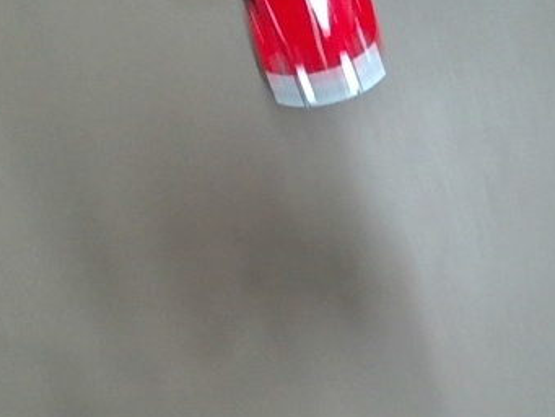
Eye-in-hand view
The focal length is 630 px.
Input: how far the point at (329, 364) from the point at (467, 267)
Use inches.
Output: ~2.8 in
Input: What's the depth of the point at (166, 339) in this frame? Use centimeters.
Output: ~26.5 cm
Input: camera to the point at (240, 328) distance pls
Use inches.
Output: ~10.3 in
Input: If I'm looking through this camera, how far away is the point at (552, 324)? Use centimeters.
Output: ~25.3 cm
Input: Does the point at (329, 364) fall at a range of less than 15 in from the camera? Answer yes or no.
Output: Yes
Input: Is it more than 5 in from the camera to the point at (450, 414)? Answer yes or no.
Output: Yes
